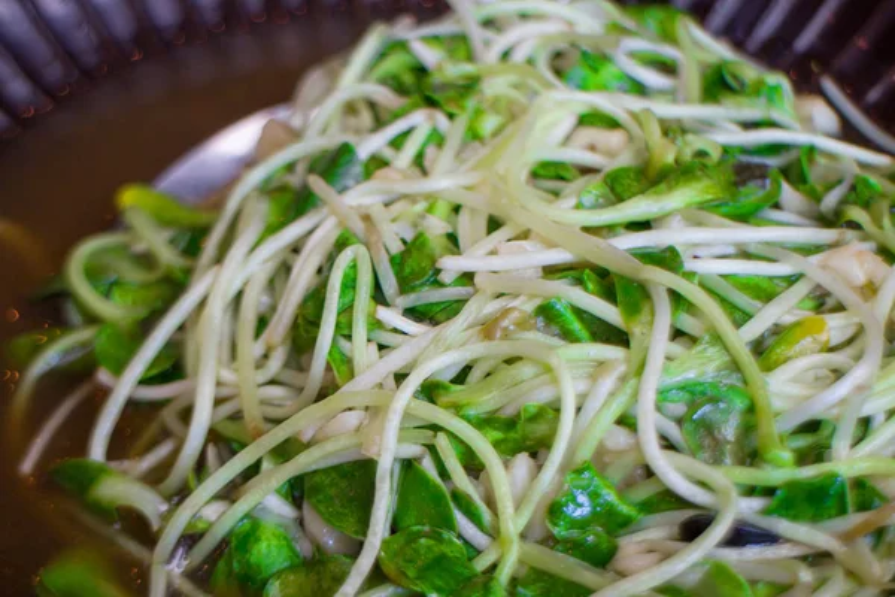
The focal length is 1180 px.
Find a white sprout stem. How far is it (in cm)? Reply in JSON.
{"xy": [211, 349], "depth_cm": 18.2}
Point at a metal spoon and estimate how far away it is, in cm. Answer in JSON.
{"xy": [217, 158], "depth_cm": 22.4}
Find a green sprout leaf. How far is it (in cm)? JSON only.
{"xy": [163, 208], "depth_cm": 20.9}
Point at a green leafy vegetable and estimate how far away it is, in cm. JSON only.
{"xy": [670, 194], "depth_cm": 18.0}
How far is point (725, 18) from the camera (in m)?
0.24
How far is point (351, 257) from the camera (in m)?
0.18
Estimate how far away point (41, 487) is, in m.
0.18
